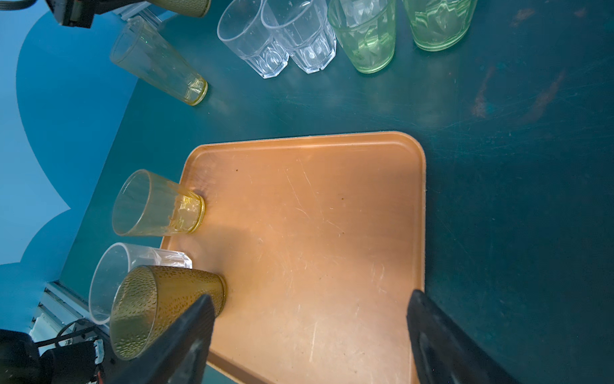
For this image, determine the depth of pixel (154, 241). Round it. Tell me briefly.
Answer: The camera is separated from pixel (154, 241) by 0.40 metres.
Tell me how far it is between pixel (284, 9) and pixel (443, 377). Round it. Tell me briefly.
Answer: Between pixel (284, 9) and pixel (443, 377), the distance is 0.38 metres.
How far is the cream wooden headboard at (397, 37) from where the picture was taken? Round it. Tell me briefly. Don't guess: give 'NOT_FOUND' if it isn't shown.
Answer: NOT_FOUND
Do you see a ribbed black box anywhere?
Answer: nope
